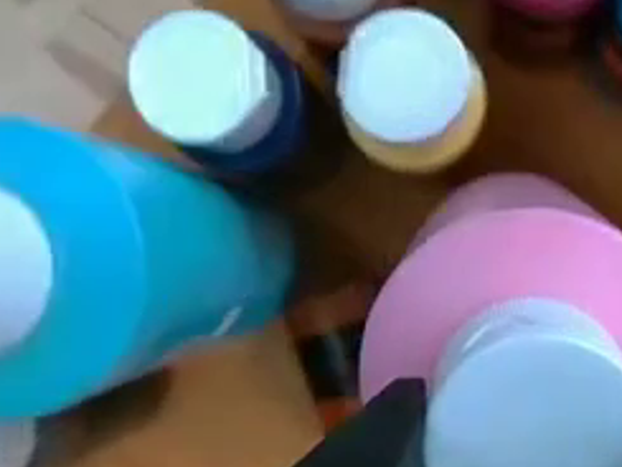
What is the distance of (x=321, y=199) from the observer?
266 mm

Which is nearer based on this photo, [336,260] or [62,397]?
[62,397]

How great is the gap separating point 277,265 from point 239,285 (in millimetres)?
39

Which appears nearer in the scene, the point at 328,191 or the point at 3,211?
the point at 3,211

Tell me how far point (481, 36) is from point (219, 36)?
10.9 cm

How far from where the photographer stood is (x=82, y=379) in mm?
140

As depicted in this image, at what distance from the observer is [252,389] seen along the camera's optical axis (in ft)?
0.90

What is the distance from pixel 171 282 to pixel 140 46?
0.176ft

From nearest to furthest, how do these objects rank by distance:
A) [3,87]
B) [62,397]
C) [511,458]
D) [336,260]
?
[511,458] → [62,397] → [336,260] → [3,87]

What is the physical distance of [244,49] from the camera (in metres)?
0.17

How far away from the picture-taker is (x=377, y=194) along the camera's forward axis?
0.26 m

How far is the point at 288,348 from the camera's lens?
272 millimetres

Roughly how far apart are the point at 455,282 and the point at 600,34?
12.6cm

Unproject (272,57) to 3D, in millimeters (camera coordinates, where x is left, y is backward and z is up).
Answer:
(8, -192, 40)

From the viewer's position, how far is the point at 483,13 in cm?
24.8

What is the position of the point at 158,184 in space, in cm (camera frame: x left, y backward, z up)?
(2.7, -16.0, 0.9)

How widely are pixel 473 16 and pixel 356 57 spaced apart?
3.85 inches

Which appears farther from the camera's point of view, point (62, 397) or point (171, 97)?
point (171, 97)

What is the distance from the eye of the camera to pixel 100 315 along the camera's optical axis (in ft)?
0.45

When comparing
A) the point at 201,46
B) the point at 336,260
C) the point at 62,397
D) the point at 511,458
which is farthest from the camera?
the point at 336,260

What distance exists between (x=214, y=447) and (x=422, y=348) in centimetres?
16.9

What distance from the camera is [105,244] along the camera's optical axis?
137 millimetres

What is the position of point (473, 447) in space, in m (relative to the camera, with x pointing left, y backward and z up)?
(-0.018, -0.089, -0.024)
